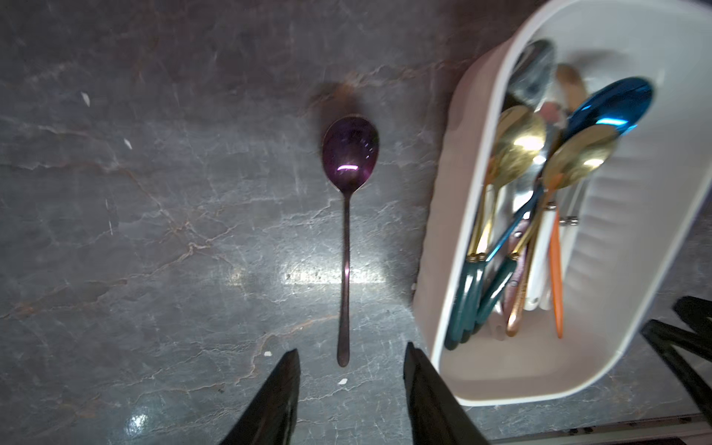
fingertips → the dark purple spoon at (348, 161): 109 mm
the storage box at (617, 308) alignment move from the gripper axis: 209 mm to the right, 59 mm down
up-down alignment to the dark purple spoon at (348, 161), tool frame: 47 mm up
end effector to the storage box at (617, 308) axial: 84 mm
